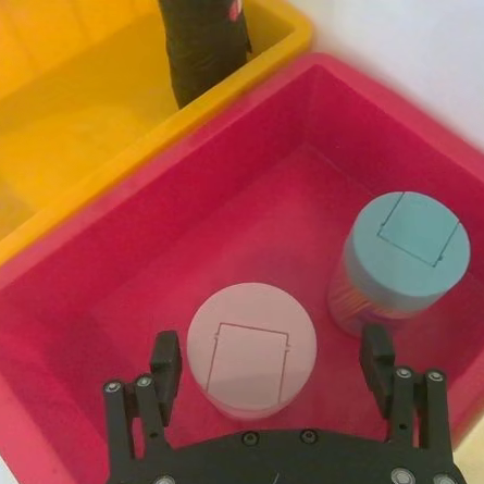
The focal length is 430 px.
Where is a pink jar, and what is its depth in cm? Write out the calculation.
Location: (251, 350)
Edge pixels: (207, 397), (294, 298)
Apparent span = sqrt((294 - 207)^2 + (397 - 298)^2) = 132 px
Physical span: about 4.9 cm
Depth = focal length * physical span / apparent span = 430 * 4.9 / 132 = 16.0 cm
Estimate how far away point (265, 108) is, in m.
0.236
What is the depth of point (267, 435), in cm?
11.2
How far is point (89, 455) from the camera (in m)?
0.187
